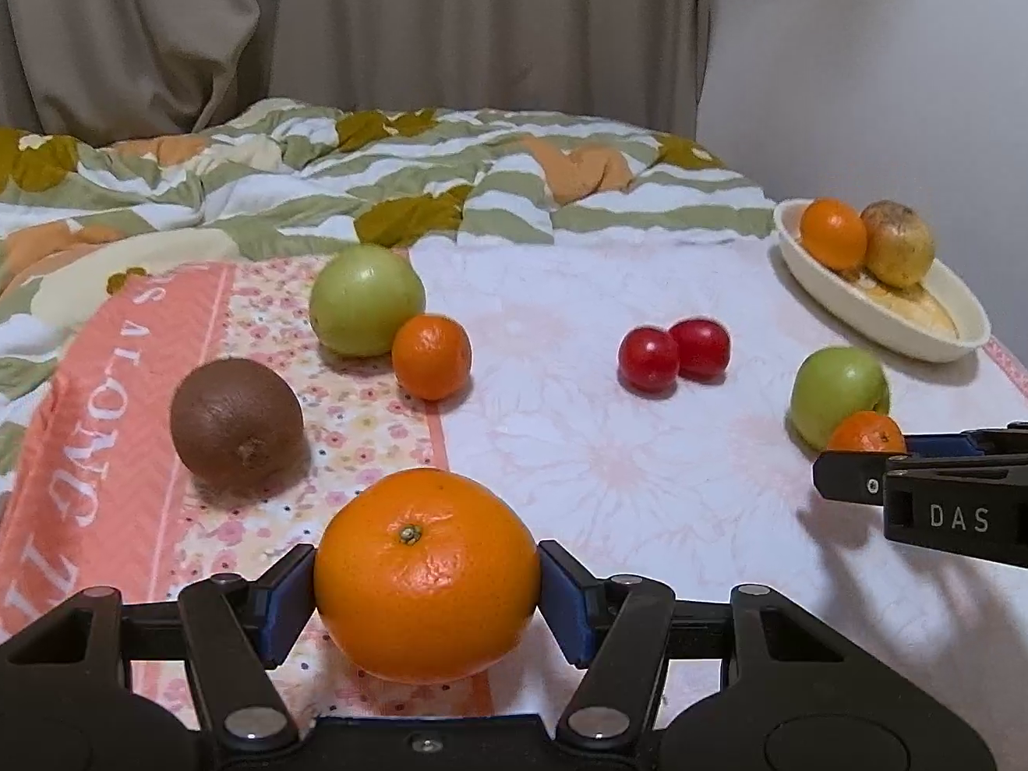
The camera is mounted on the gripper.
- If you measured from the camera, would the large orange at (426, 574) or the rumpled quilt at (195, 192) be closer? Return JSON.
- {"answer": "large orange"}
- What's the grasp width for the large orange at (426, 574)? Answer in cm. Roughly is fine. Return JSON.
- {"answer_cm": 5}
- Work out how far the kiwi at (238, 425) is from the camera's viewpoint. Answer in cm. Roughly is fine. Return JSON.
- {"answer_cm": 20}
